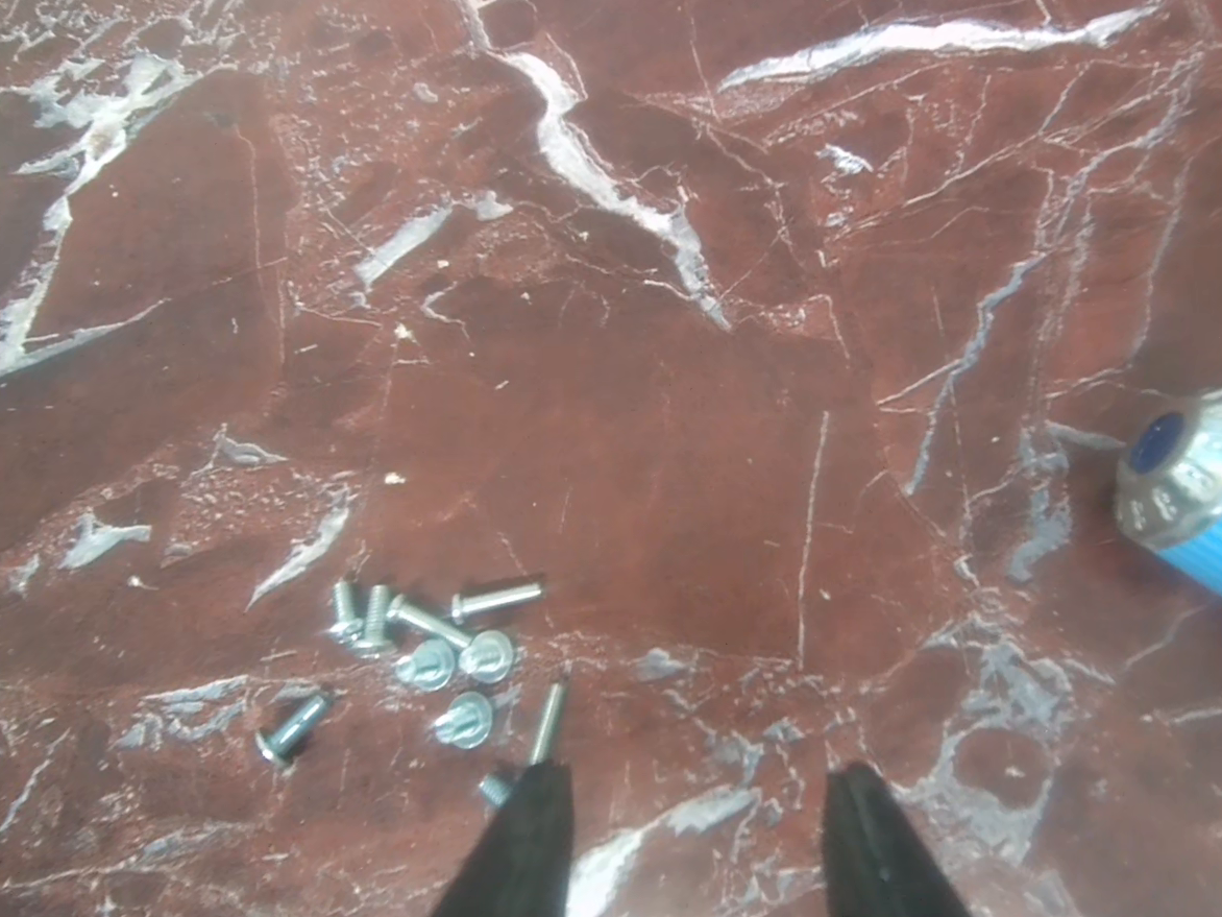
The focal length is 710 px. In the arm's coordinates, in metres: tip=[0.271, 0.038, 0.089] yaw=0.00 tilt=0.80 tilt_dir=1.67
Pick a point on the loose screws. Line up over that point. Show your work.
Loose screws: at (433, 635)
Where the gripper would land: (729, 738)
Offset right in the image ≈ -0.075 m
Offset up in the image ≈ 0.021 m
Image right, in the arm's axes = (cos(yaw), sin(yaw)) = (cos(0.00), sin(0.00)) = (1.000, 0.000)
Image up, in the arm's axes = (-sin(yaw), cos(yaw)) = (0.000, 1.000)
Move = offset right * image right + offset up * image up = -0.075 * (1.000, 0.000) + 0.021 * (0.000, 1.000) = (-0.075, 0.021) m
Target = tip + move = (0.271, 0.038) + (-0.075, 0.021) = (0.196, 0.059) m
Length of the move = sqrt((-0.075)^2 + 0.021^2) = 0.078 m
Lined up already (within 0.02 m)? 0.078 >= 0.02, so no
